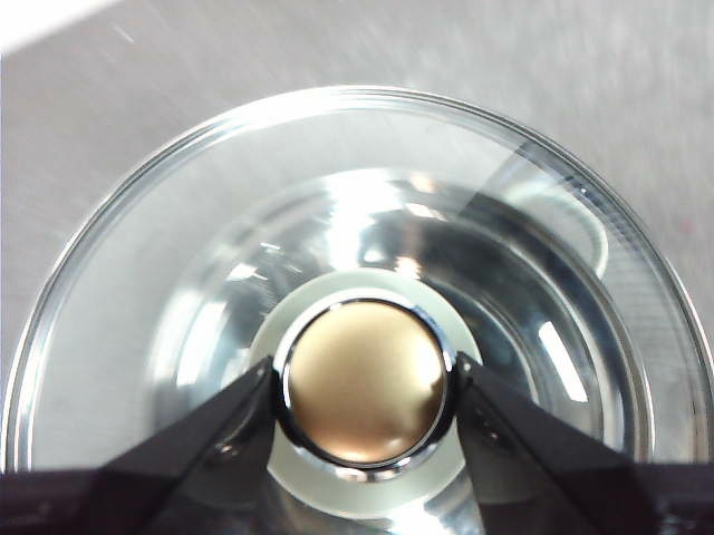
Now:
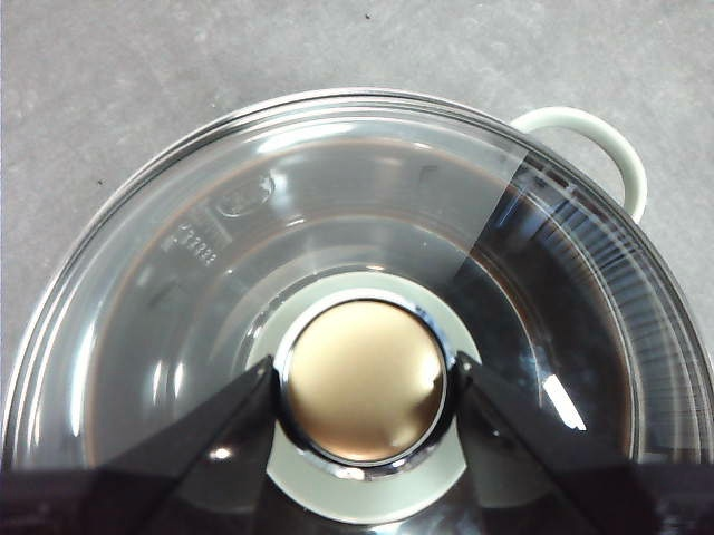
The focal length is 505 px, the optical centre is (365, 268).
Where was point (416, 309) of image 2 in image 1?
moved
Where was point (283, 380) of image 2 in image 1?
moved
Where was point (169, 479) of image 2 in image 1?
on the gripper
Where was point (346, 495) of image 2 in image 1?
moved
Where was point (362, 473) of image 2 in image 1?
moved
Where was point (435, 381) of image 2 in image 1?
moved
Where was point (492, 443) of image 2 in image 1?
on the gripper
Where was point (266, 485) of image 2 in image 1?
moved
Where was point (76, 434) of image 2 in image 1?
hidden
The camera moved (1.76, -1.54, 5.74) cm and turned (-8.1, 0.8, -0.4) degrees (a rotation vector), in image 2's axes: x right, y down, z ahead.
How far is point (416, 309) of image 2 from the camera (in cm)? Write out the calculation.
Match in image 1: it moved, so can't triangulate
Depth by eye ≈ 11.8 cm
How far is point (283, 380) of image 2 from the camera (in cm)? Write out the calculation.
Match in image 1: it moved, so can't triangulate
Depth by eye ≈ 11.4 cm
